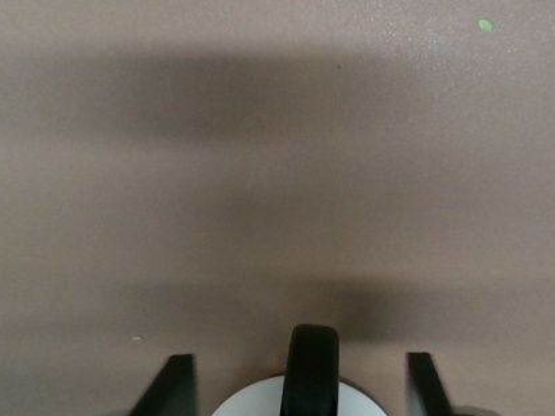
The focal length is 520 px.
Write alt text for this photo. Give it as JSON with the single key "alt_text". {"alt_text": "A mostly bare surface with blurry shadows, and black parts with a white rounded shape at the bottom edge."}
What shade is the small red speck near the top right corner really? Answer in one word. Green
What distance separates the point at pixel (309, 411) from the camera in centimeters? 15.5
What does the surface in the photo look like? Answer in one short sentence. It is a plain, smooth, brownish-beige surface with soft shadows across it.
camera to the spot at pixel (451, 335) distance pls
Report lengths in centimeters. 20.4
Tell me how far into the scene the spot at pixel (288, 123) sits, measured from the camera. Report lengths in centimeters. 19.0
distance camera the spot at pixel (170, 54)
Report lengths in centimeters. 18.8
